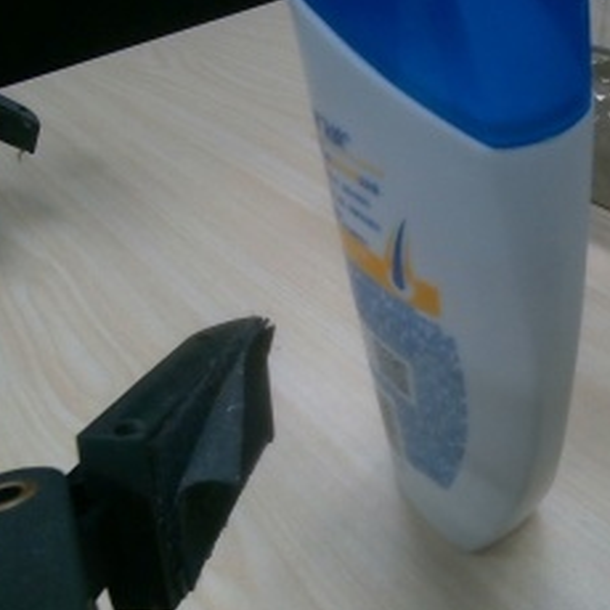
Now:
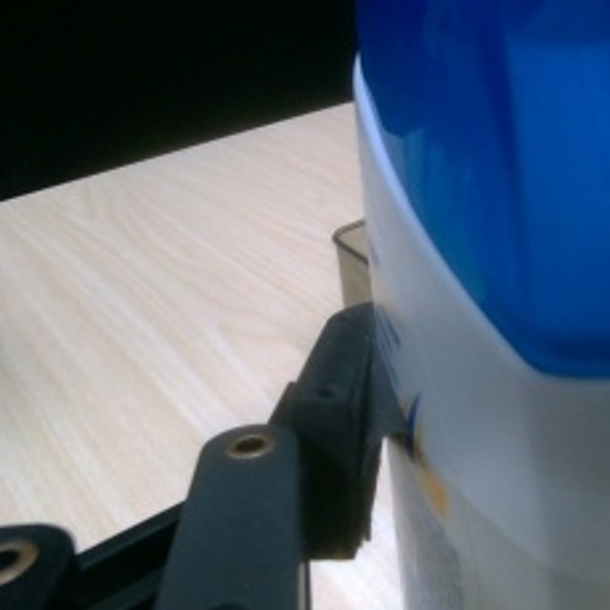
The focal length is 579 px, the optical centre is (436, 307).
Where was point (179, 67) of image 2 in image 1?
out of view
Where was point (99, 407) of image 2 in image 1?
[211, 199]
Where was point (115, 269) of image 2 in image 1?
[200, 103]
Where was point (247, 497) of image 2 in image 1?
on the gripper
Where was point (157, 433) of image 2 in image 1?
[271, 214]
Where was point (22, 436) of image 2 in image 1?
[145, 224]
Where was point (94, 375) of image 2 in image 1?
[200, 178]
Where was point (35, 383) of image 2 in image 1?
[146, 188]
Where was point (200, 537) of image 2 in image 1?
on the gripper
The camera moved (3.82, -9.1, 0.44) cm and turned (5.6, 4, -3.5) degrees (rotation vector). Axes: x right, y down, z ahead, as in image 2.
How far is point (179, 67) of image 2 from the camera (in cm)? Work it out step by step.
Same point in image 1: out of view, so can't triangulate
Estimated depth ≈ 95.1 cm
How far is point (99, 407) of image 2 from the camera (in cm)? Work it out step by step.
Same point in image 1: (211, 199)
Lens distortion: small
With the camera's turn undone = (211, 199) rotated by (-5.6, -4, 3.5) degrees = (172, 239)
Parallax in y = 239 - 407 = -168 px
Pixels from centre = 239 - 307 = -68 px
Depth = (focal length × move down - pixels from centre × move ahead) / parallax = (579 × (-9.1) - (-68) × 0.44) / (-168) = (-5268.9 - (-29.92)) / (-168) = -5238.98 / (-168) = 31.2 cm
